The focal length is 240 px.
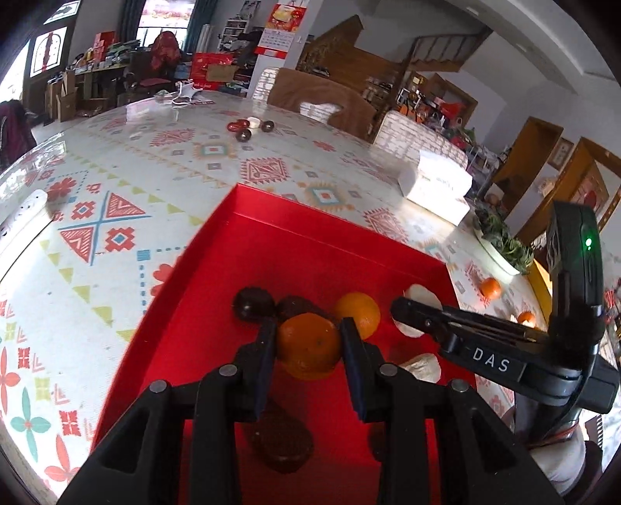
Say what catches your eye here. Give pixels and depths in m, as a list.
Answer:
- red tray (311,249): 0.225 m
- orange mandarin (309,345): 0.101 m

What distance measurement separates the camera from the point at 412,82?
202.6 cm

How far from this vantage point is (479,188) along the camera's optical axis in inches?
122.55

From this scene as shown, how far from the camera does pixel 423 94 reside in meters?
2.250

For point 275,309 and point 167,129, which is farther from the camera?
point 167,129

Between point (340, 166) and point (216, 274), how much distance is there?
32.3 centimetres

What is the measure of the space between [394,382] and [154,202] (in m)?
0.253

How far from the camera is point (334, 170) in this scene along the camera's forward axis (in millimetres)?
381

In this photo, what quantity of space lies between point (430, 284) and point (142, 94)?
11.341ft

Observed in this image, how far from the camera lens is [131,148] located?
0.257 m

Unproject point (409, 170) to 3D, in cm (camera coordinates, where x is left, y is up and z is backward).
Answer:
(-19.2, 17.7, -40.9)

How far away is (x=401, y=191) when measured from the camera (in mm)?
428

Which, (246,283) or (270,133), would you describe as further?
(270,133)

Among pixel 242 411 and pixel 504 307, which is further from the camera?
pixel 504 307

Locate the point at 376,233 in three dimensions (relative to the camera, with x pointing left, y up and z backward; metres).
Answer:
(-0.064, 0.027, -0.222)

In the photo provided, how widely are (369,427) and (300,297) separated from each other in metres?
0.102

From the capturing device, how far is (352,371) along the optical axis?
0.081 metres

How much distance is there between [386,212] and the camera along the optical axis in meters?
0.339
